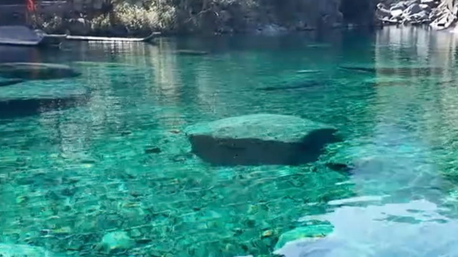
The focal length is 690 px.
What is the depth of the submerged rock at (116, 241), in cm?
501.6
